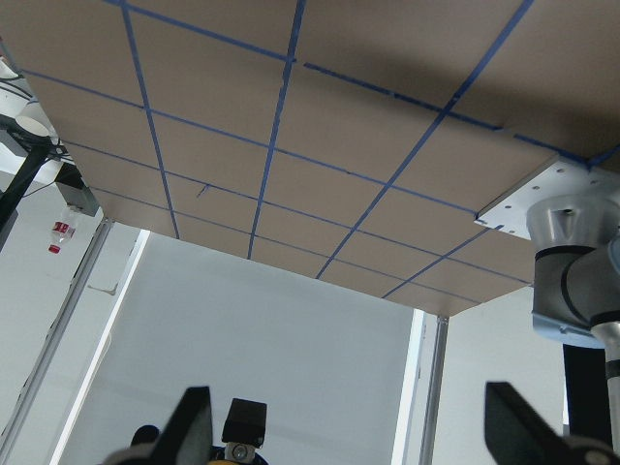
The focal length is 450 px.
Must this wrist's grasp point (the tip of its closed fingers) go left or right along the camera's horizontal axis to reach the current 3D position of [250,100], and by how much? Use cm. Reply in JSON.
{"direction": "left", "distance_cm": 11.9}

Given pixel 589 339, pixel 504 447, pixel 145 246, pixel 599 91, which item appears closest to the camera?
pixel 504 447

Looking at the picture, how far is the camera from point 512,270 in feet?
3.635

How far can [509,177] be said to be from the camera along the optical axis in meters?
0.772

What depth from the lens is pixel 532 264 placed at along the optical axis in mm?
1054

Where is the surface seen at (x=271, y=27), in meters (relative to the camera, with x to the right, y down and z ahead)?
(-0.059, -0.269, 0.596)

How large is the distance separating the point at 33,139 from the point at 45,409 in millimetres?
1533

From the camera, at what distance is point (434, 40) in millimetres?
555

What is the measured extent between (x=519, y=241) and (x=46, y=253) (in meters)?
2.286

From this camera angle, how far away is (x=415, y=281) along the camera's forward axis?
1.332m

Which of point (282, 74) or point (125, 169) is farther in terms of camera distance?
point (125, 169)

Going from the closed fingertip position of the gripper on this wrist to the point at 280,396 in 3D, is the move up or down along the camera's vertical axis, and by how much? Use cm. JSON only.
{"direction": "down", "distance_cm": 80.5}

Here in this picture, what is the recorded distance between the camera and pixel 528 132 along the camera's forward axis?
0.661 meters

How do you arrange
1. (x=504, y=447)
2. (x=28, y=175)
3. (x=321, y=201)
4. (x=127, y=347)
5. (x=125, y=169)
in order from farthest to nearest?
(x=127, y=347) > (x=28, y=175) > (x=125, y=169) > (x=321, y=201) > (x=504, y=447)

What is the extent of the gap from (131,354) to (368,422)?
1273 mm

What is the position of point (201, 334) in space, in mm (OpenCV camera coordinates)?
(-603, 552, 2354)

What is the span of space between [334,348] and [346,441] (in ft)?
1.532

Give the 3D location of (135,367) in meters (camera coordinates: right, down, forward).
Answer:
(-0.908, 0.695, 2.251)

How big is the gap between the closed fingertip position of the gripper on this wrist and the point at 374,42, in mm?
522

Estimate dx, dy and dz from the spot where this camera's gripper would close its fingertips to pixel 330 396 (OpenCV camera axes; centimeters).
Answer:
(6.8, 82.0, 219.9)

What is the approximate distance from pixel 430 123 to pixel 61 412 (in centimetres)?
225.2

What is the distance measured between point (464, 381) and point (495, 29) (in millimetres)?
2318

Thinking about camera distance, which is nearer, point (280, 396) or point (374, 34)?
point (374, 34)

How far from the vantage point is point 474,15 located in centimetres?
51.2

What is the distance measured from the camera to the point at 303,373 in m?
2.375

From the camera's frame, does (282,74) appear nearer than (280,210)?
Yes

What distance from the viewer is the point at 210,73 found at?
0.706 meters
